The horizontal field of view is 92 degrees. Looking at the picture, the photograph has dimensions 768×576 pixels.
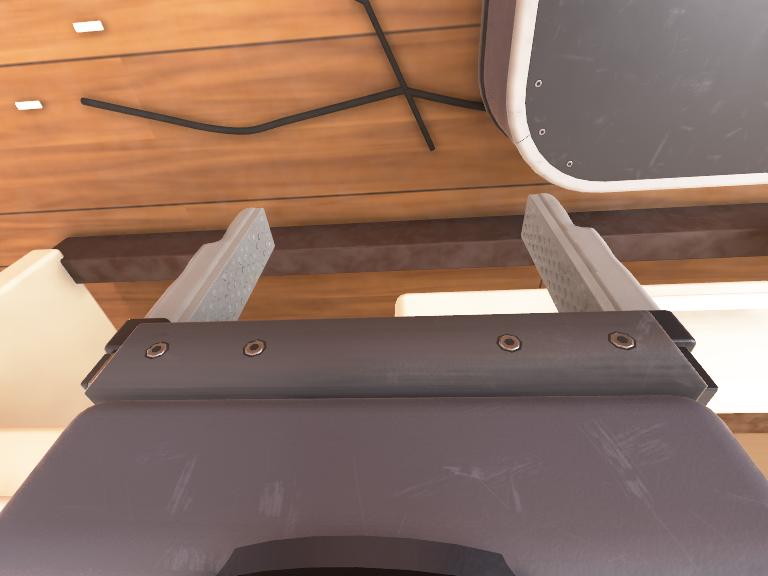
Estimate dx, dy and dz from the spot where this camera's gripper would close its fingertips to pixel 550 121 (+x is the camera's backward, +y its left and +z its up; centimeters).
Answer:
(-24.3, -17.8, 15.3)

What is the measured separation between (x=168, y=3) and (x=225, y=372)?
2.355 ft

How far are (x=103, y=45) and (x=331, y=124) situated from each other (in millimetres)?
374

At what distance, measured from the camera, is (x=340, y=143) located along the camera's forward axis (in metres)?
0.67

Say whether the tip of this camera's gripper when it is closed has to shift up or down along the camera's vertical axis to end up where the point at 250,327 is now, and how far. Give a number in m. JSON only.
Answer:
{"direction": "down", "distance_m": 0.037}

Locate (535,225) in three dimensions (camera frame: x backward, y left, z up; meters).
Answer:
(-0.143, -0.059, 0.024)

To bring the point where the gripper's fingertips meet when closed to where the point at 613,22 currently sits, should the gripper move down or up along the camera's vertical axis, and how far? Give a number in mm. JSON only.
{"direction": "up", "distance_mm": 222}

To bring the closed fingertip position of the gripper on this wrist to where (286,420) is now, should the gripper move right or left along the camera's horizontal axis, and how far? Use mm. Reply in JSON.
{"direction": "left", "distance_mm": 20}

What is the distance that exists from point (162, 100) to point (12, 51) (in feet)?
0.76

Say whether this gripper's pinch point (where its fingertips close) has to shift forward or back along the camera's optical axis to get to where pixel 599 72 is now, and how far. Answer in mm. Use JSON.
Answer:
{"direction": "forward", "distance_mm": 213}

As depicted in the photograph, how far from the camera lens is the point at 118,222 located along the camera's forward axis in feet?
2.58

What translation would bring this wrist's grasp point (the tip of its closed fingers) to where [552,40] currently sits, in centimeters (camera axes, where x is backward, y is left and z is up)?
(-19.8, -16.0, 21.2)

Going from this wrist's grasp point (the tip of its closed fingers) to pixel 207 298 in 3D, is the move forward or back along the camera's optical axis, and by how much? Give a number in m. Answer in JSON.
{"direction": "back", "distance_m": 0.048}

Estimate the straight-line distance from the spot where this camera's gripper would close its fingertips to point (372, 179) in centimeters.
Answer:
57.9

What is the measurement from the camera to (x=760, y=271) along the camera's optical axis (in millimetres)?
810

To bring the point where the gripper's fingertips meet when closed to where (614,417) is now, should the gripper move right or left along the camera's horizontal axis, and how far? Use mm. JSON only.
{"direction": "right", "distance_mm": 31}

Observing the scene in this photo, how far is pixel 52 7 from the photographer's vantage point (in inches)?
22.09

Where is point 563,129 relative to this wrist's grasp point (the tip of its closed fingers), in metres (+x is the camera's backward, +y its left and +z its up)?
(-0.247, -0.194, 0.146)

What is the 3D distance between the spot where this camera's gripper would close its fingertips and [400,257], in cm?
54.0

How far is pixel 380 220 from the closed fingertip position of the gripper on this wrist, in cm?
61.3
